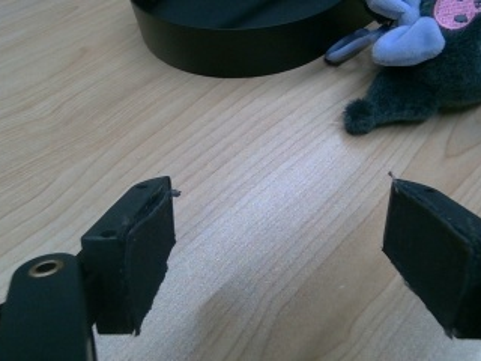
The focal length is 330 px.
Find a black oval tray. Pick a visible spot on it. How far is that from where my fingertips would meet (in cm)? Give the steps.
Where the fingertips would meet: at (277, 199), depth: about 11.2 cm
Black oval tray: at (218, 38), depth: about 17.8 cm
Ahead = object depth - fingertip depth = 17.8 - 11.2 = 6.6 cm
Right of the fingertips: about -2.6 cm
Down from the fingertips: about -8.4 cm
Straight-line distance = sqrt(ahead^2 + right^2 + down^2) = sqrt(6.6^2 + (-2.6)^2 + (-8.4)^2) = 11.0 cm
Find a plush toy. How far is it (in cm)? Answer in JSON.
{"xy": [457, 51], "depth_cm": 14.0}
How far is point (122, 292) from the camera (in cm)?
7.0
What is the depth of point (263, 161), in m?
0.157
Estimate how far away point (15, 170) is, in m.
0.163
